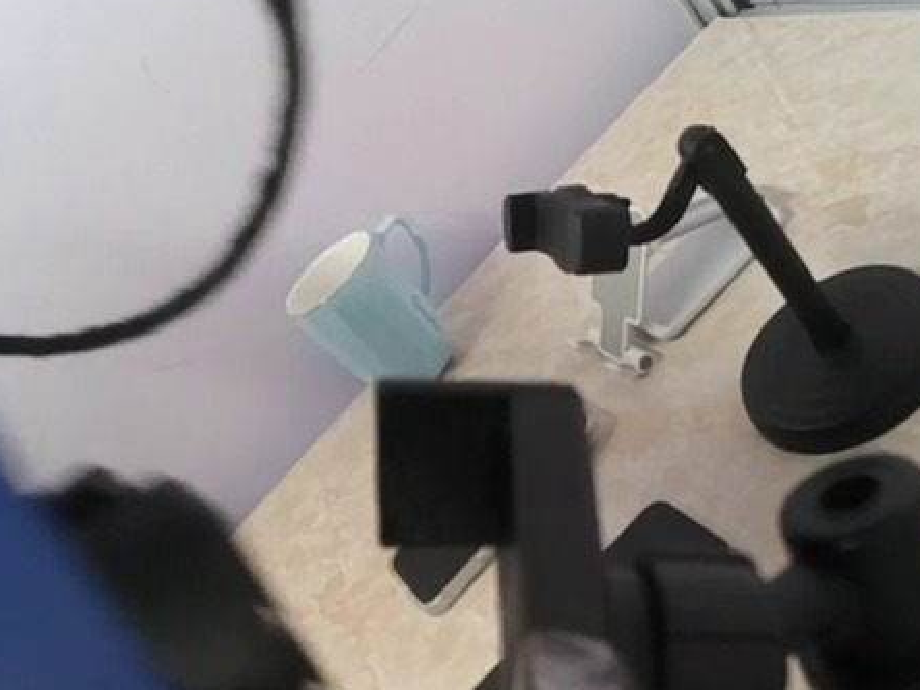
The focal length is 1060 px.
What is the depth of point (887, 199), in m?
0.572
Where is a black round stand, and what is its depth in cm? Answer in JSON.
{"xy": [813, 400], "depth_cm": 49.0}
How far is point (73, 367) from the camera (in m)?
0.803
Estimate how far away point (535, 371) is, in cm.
70.5
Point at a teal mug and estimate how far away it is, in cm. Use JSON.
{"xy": [371, 315], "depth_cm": 72.8}
